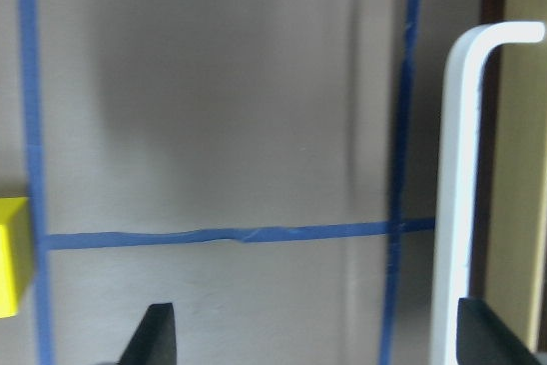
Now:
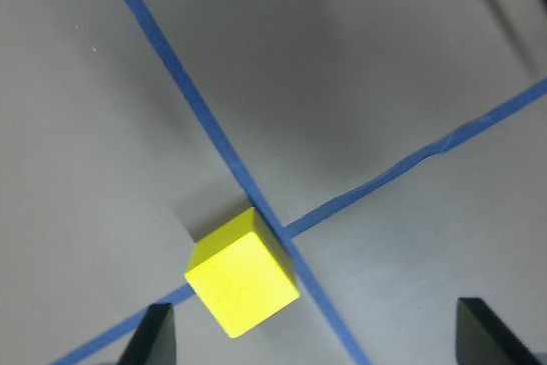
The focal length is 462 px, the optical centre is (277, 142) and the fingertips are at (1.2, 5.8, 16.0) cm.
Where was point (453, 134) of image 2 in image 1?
[260, 230]
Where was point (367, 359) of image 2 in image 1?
out of view
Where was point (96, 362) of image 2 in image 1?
out of view
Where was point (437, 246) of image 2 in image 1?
[188, 325]
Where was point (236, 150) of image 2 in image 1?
[44, 132]
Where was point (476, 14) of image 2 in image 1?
[336, 141]
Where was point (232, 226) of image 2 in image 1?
out of view
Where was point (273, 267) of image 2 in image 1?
[3, 272]
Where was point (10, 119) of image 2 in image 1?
out of view
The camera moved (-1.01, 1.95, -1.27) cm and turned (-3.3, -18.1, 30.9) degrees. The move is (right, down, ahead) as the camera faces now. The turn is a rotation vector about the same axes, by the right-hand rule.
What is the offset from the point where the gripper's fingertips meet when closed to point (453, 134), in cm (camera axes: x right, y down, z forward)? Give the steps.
In image 1: (260, 230)
Lens distortion: small
With the camera's turn undone = (260, 230) rotated by (3.3, 18.1, -30.9) degrees = (445, 164)
Shift in y = 164 - 134 = 30 px
Pixels from centre = 164 - 142 = 22 px
Depth = (focal length × move down - pixels from centre × move ahead) / shift = (462 × 1.95 - 22 × (-1.27)) / 30 = (900.9 - (-27.94)) / 30 = 928.84 / 30 = 31.0 cm
Right of the camera = (x - centre x) × depth / focal length = (453 - 277) × 31.0 / 462 = 11.8 cm
Down from the camera = (y - centre y) × depth / focal length = (134 - 142) × 31.0 / 462 = -0.5 cm
From the fingertips = (right, down, depth) - fingertips = (11.8, -0.5, 31.0) - (1.2, 5.8, 16.0) = (10.6, -6.3, 15.0) cm
If I closed now, would that point be between the fingertips? no
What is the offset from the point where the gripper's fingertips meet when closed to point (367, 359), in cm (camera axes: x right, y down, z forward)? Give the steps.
In image 1: out of view, so can't triangulate
Estimated depth ≈ 33.5 cm
Right of the camera = (x - centre x) × depth / focal length = (367 - 277) × 33.5 / 462 = 6.5 cm
Down from the camera = (y - centre y) × depth / focal length = (359 - 142) × 33.5 / 462 = 15.7 cm
From the fingertips = (right, down, depth) - fingertips = (6.5, 15.7, 33.5) - (1.2, 5.8, 16.0) = (5.3, 9.9, 17.5) cm
If I closed now, would that point be between the fingertips? no
